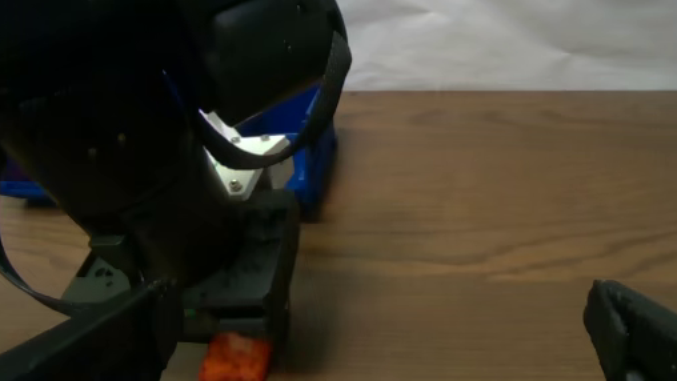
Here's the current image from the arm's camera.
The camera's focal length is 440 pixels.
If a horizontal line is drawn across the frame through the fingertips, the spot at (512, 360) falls below it.
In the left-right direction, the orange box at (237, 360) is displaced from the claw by 8.4 cm to the left.
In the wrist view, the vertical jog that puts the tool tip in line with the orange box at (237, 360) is 14.0 cm down.
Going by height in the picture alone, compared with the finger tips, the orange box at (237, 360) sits lower.
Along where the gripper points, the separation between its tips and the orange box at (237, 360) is 7.9 cm.
